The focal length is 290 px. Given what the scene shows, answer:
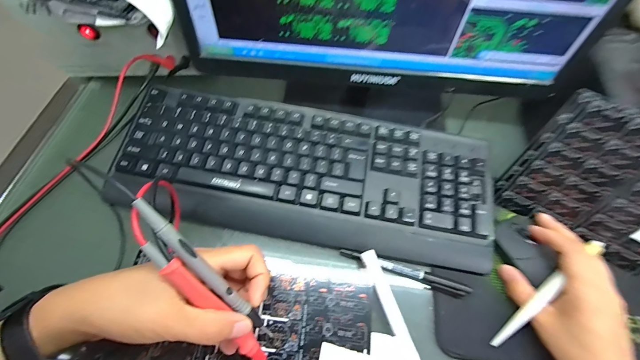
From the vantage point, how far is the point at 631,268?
0.327m

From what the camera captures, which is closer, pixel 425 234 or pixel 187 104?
pixel 425 234

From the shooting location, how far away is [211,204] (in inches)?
12.67

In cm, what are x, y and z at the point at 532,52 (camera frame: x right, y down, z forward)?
(23.3, -13.9, 31.3)

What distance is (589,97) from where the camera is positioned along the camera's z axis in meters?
0.268

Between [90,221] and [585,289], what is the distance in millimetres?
678

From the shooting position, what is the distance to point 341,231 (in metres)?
0.322

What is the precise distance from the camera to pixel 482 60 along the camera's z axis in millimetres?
322

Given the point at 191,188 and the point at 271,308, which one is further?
the point at 191,188

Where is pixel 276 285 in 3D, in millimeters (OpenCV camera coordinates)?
(-40, 99, 268)

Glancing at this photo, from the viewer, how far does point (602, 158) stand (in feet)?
0.940

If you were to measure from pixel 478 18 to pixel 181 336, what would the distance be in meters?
0.378

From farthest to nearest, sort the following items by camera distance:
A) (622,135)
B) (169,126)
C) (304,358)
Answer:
1. (169,126)
2. (622,135)
3. (304,358)

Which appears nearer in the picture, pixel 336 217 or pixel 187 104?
pixel 336 217

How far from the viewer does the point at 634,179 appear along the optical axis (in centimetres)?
28.4

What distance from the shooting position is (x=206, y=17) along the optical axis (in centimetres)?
31.1

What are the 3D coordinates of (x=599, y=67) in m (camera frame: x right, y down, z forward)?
(0.308, -0.124, 0.315)

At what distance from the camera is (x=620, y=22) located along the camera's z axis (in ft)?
1.099

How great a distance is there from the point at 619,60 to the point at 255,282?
438 mm

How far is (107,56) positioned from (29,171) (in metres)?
0.175

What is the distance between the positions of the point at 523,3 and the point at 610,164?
0.181 metres

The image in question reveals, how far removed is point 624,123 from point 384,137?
0.221m

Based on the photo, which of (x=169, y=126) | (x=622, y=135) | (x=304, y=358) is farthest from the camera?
(x=169, y=126)
